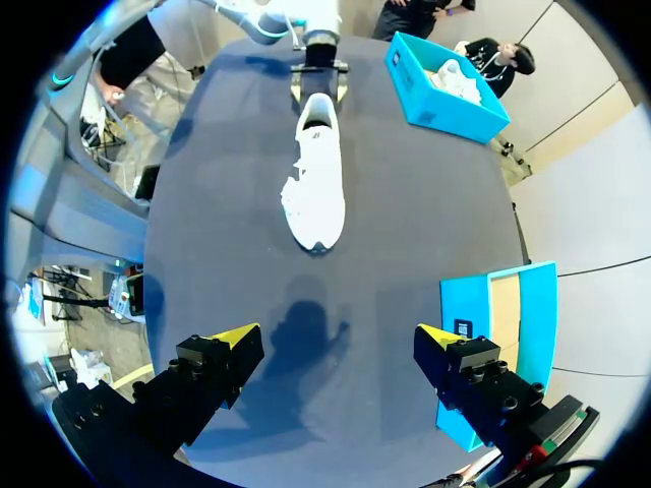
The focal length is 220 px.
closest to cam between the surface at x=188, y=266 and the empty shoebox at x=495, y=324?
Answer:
surface at x=188, y=266
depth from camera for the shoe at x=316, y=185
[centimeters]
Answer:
33.0
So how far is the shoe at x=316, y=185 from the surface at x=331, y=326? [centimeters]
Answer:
24.4
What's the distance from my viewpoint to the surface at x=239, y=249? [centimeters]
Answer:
36.7
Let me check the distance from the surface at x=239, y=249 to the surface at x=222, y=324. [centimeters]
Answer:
14.6
